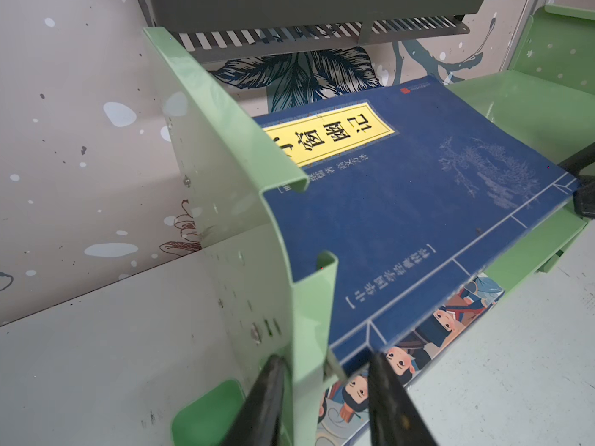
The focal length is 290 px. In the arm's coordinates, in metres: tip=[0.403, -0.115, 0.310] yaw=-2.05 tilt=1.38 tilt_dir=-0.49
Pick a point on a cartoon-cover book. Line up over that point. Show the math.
Cartoon-cover book: at (344, 405)
Going straight down, the gripper lands at: (321, 365)
Error right in the image ≈ 0.021 m
Error up in the image ≈ 0.039 m, ignoring height (the point only appears below the landing spot because of the viewpoint)
Image right, in the arm's axes = (cos(yaw), sin(yaw)) = (cos(-2.05), sin(-2.05)) = (-0.461, -0.887)
Image up, in the arm's axes = (-sin(yaw), cos(yaw)) = (0.887, -0.461)
Move = error right × image right + error up × image up = 0.021 × (-0.461, -0.887) + 0.039 × (0.887, -0.461) = (0.025, -0.037) m
Goal = tip + move = (0.403, -0.115) + (0.025, -0.037) = (0.428, -0.152) m
Length of the move = √(0.025² + (-0.037)²) = 0.045 m
Lined up to begin with (within 0.02 m)? 0.045 ≥ 0.02, so no
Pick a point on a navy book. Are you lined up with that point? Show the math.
Navy book: at (426, 192)
Going straight down, the gripper lands at: (321, 365)
Error right in the image ≈ 0.055 m
Error up in the image ≈ 0.077 m
Image right, in the arm's axes = (cos(yaw), sin(yaw)) = (cos(-2.05), sin(-2.05)) = (-0.461, -0.887)
Image up, in the arm's axes = (-sin(yaw), cos(yaw)) = (0.887, -0.461)
Move = error right × image right + error up × image up = 0.055 × (-0.461, -0.887) + 0.077 × (0.887, -0.461) = (0.043, -0.084) m
Goal = tip + move = (0.403, -0.115) + (0.043, -0.084) = (0.446, -0.199) m
Length of the move = √(0.043² + (-0.084)²) = 0.094 m
Lined up (within 0.02 m)? 0.094 ≥ 0.02, so no
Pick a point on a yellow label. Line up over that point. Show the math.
Yellow label: at (316, 137)
Going straight down, the gripper lands at: (321, 365)
Error right in the image ≈ -0.004 m
Error up in the image ≈ 0.112 m
Image right, in the arm's axes = (cos(yaw), sin(yaw)) = (cos(-2.05), sin(-2.05)) = (-0.461, -0.887)
Image up, in the arm's axes = (-sin(yaw), cos(yaw)) = (0.887, -0.461)
Move = error right × image right + error up × image up = -0.004 × (-0.461, -0.887) + 0.112 × (0.887, -0.461) = (0.101, -0.048) m
Goal = tip + move = (0.403, -0.115) + (0.101, -0.048) = (0.504, -0.163) m
Length of the move = √(0.101² + (-0.048)²) = 0.112 m
Lined up to begin with (within 0.02 m)? 0.112 ≥ 0.02, so no
